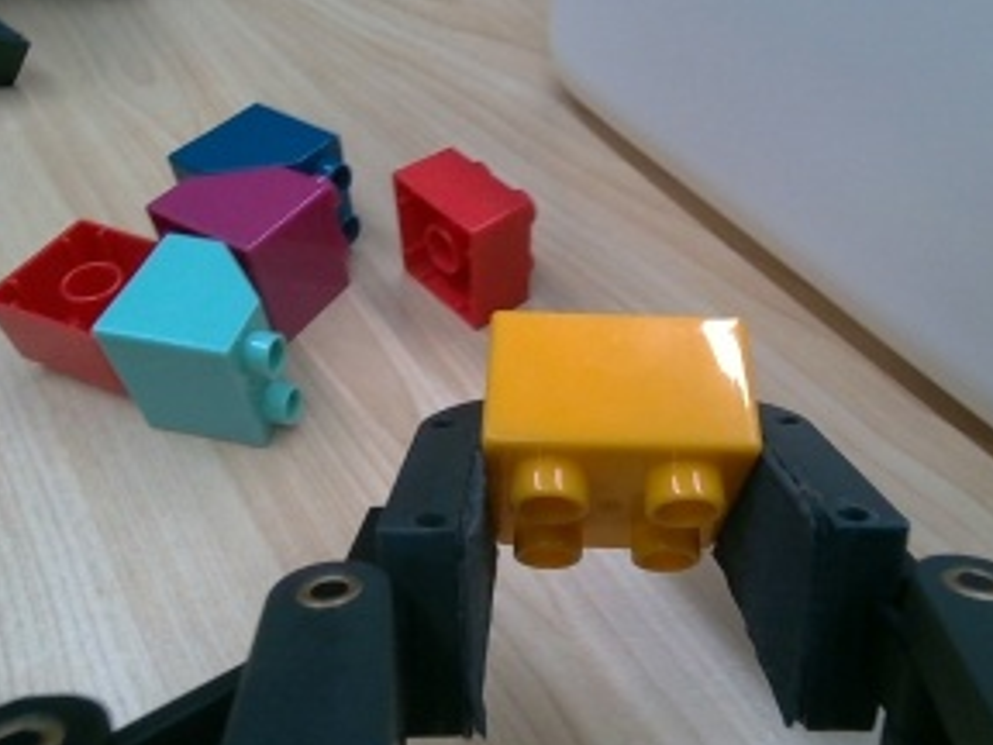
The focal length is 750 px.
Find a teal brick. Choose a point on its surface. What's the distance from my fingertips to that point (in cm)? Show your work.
Where the fingertips would meet: pixel (606, 464), depth ≈ 11.2 cm
Teal brick: pixel (191, 343), depth ≈ 14.5 cm
Forward = object depth − fingertip depth = 14.5 − 11.2 = 3.3 cm
Right of the fingertips ≈ -7.8 cm
Down from the fingertips ≈ -2.1 cm
Straight-line distance = √(forward² + right² + down²) = √(3.3² + (-7.8)² + (-2.1)²) = 8.7 cm
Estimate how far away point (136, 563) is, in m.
0.149
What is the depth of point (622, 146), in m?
0.250
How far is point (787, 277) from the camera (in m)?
0.212
